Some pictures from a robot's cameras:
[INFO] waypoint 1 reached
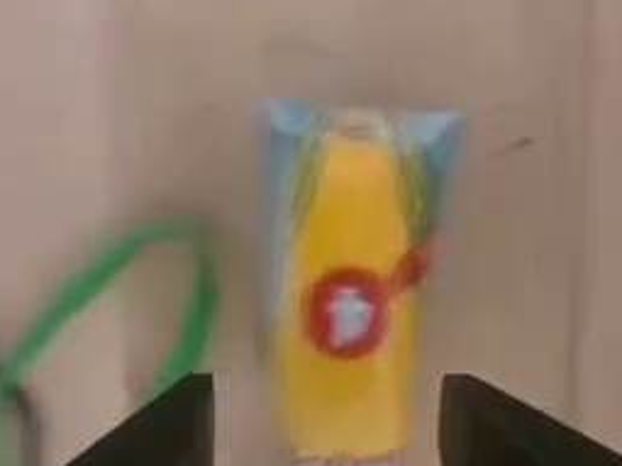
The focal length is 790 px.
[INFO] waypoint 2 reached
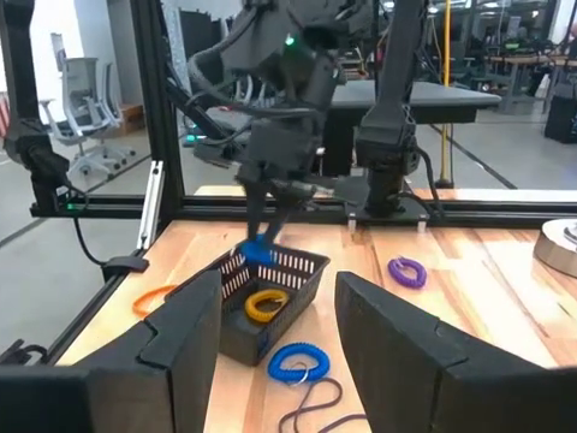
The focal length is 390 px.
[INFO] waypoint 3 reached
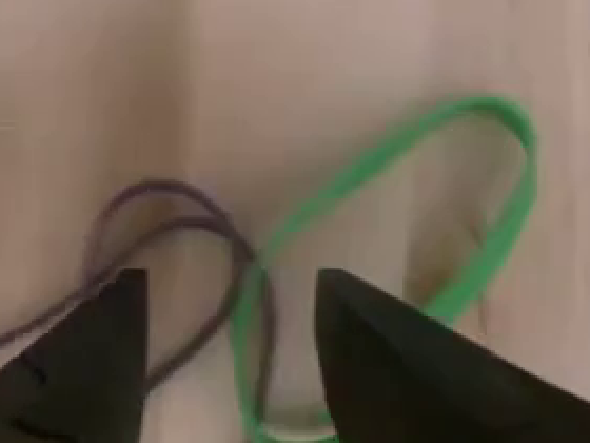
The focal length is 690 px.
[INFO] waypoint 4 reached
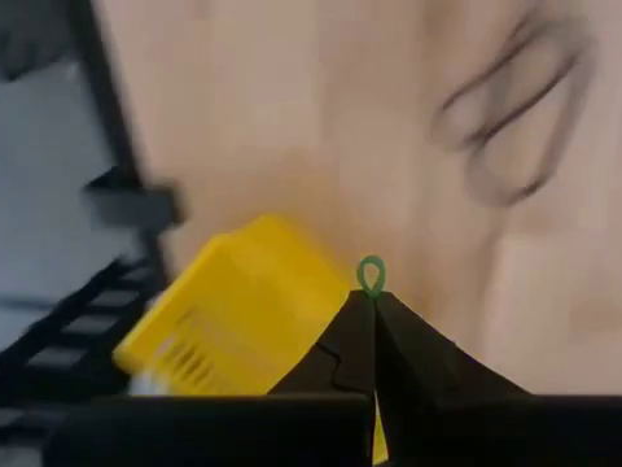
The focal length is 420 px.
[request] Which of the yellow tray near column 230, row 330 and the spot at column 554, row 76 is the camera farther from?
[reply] yellow tray near column 230, row 330
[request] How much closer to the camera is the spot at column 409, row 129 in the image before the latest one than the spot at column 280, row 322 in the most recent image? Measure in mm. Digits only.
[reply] 123
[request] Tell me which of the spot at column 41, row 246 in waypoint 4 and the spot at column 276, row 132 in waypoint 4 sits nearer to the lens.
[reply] spot at column 276, row 132 in waypoint 4
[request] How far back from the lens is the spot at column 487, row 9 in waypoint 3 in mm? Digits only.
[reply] 121
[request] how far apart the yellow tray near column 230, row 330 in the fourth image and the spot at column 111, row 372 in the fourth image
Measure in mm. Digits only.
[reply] 171
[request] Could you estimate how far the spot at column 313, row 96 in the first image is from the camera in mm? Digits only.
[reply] 150
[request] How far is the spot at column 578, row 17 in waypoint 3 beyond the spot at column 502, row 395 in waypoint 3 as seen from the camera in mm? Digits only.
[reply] 51
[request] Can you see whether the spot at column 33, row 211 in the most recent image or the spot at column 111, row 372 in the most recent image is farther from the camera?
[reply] spot at column 33, row 211 in the most recent image
